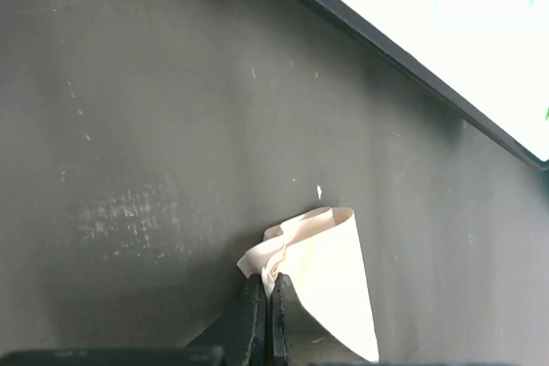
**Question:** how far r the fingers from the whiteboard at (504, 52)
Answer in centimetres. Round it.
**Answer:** approx. 15 centimetres

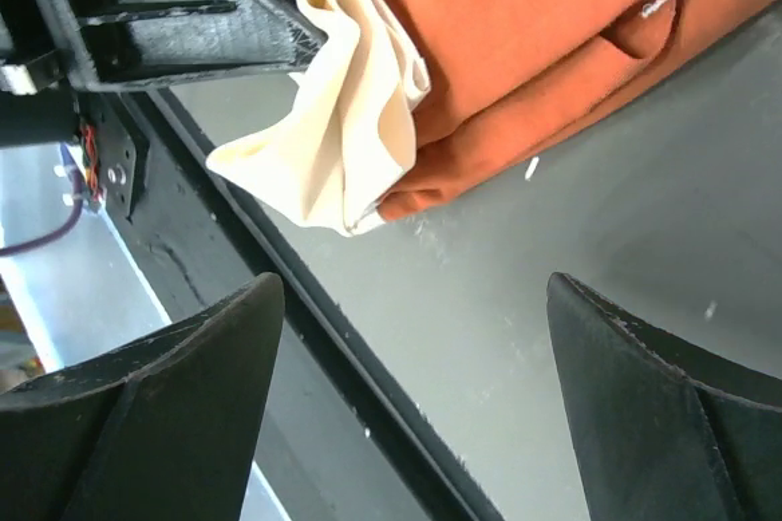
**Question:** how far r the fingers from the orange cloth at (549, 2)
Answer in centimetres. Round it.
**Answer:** approx. 8 centimetres

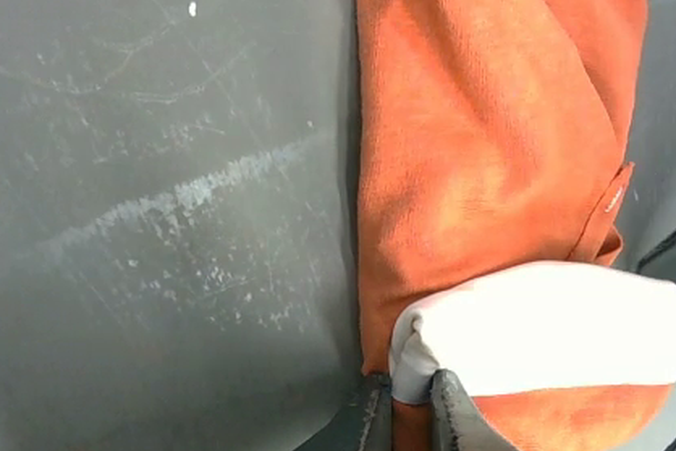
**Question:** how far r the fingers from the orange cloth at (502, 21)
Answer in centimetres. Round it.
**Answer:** approx. 8 centimetres

